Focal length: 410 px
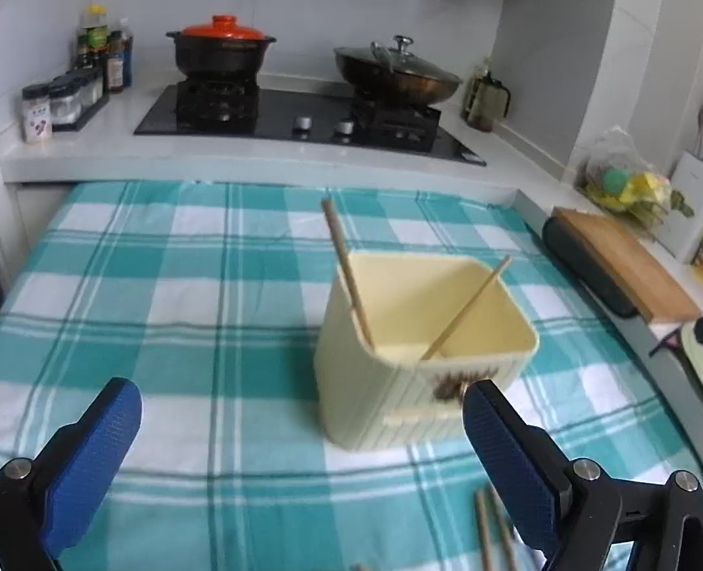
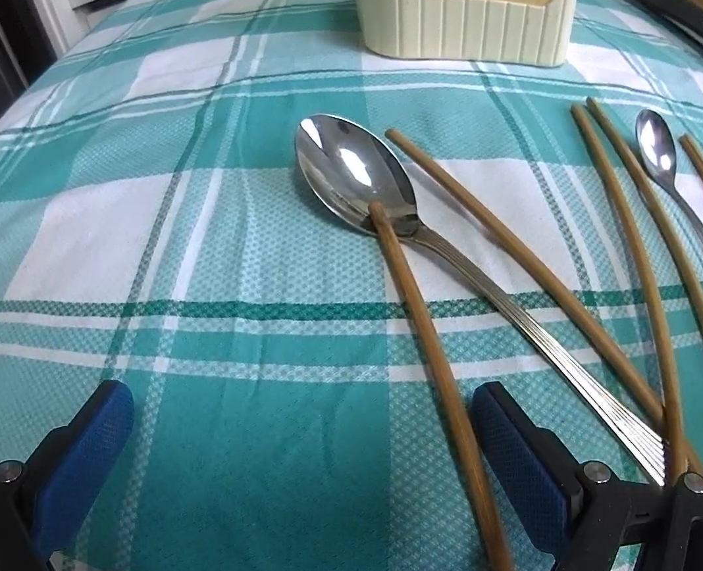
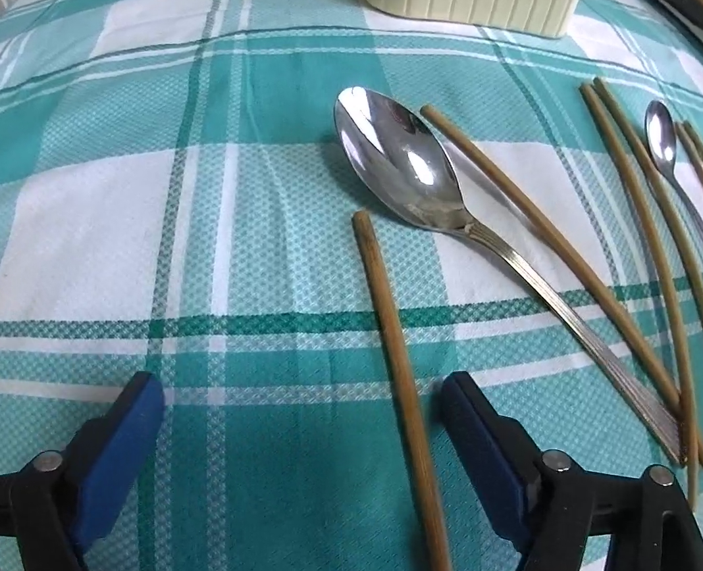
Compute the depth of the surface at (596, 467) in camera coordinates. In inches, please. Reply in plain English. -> The distance from the camera to the surface at (596, 467) is 4 in.
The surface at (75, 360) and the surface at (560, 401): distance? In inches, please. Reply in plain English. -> From the surface at (75, 360) to the surface at (560, 401) it is 6 in.
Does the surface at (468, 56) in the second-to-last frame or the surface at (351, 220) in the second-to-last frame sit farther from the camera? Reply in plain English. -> Of the surface at (468, 56) in the second-to-last frame and the surface at (351, 220) in the second-to-last frame, the one farther from the camera is the surface at (468, 56) in the second-to-last frame.
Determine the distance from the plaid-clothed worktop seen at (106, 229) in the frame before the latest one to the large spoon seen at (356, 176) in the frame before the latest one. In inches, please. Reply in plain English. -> The plaid-clothed worktop seen at (106, 229) in the frame before the latest one and the large spoon seen at (356, 176) in the frame before the latest one are 5 in apart.
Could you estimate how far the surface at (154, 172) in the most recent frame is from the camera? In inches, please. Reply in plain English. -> The depth of the surface at (154, 172) in the most recent frame is 6 in.
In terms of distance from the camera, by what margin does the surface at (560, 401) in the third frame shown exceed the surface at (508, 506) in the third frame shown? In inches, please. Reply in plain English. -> The difference in camera distance, the surface at (560, 401) in the third frame shown minus the surface at (508, 506) in the third frame shown, is 2 in.
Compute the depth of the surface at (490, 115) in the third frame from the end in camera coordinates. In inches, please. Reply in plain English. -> The surface at (490, 115) in the third frame from the end has a depth from the camera of 45 in.
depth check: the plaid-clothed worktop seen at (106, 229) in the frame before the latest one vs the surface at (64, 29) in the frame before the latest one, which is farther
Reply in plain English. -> Measured from the camera, the farther of the plaid-clothed worktop seen at (106, 229) in the frame before the latest one and the surface at (64, 29) in the frame before the latest one is the surface at (64, 29) in the frame before the latest one.
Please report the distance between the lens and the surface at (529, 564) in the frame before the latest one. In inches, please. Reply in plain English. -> The distance from the camera to the surface at (529, 564) in the frame before the latest one comes out to 3 in.
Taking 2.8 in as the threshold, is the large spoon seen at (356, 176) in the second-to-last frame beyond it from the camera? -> yes
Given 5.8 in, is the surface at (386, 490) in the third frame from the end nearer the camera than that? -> no
